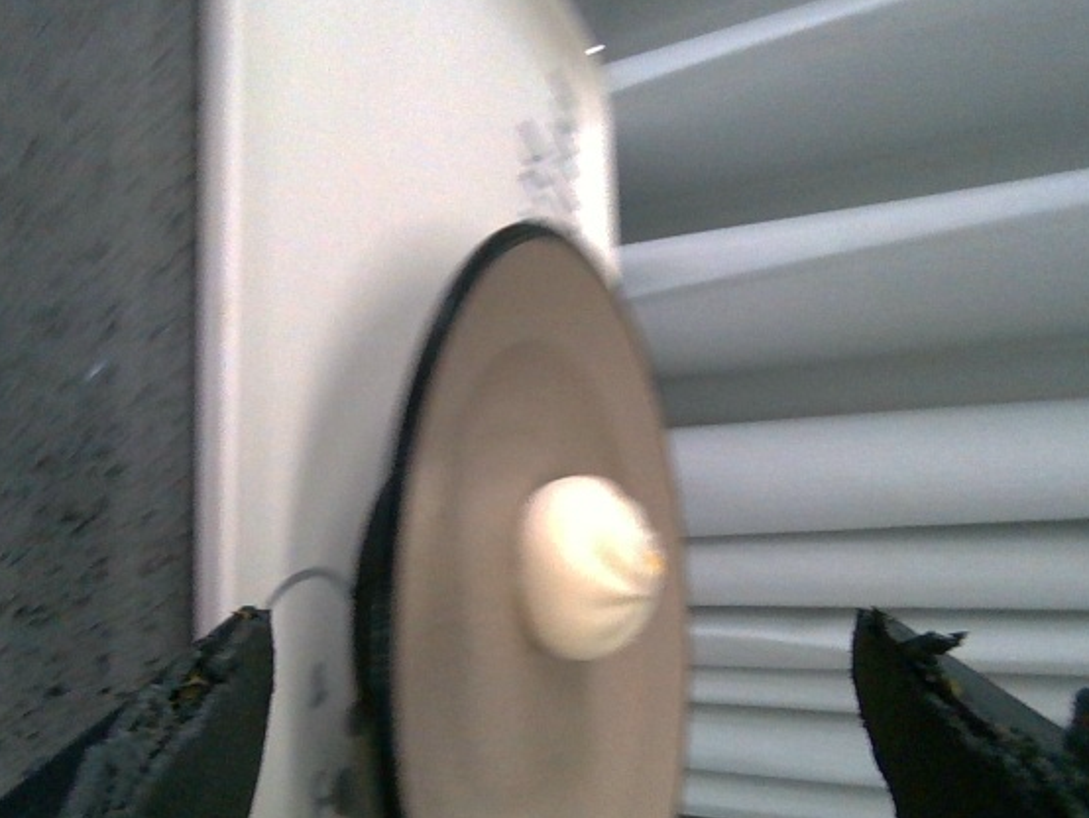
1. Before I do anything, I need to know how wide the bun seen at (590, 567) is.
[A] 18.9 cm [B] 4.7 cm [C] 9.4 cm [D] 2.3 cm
[B] 4.7 cm
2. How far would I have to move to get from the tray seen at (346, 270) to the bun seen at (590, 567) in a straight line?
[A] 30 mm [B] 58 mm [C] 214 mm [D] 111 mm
[D] 111 mm
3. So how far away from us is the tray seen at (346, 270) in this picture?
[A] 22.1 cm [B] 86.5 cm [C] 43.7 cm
[A] 22.1 cm
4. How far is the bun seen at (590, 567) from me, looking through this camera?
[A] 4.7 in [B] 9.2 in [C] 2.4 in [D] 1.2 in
[B] 9.2 in
